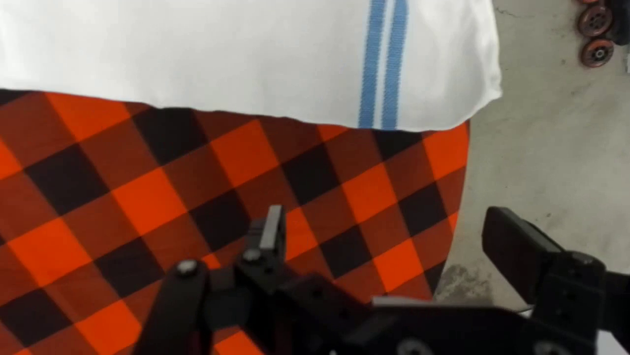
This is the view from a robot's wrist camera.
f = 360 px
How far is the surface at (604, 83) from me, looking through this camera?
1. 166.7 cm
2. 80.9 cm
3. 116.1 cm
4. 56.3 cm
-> 3
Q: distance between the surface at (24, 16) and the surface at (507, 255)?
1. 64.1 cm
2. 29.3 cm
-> 2
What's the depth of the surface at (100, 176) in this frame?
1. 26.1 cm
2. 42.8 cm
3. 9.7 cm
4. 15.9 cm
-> 1
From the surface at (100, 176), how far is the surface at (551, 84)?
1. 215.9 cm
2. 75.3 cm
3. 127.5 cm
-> 3
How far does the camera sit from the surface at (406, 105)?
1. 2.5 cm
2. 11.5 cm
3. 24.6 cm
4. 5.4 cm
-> 3
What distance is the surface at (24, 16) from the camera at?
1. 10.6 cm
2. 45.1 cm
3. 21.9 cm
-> 3
